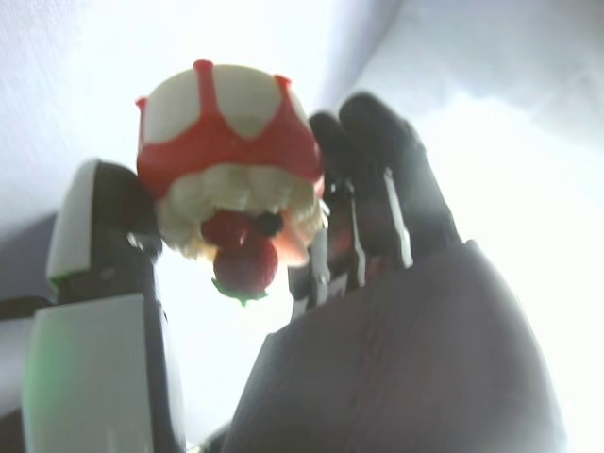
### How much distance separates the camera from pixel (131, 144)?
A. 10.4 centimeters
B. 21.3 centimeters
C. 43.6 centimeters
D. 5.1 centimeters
B

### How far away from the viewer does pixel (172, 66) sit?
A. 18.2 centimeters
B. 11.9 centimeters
A

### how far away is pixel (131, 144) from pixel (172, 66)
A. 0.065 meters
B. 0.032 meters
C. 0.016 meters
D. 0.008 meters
A

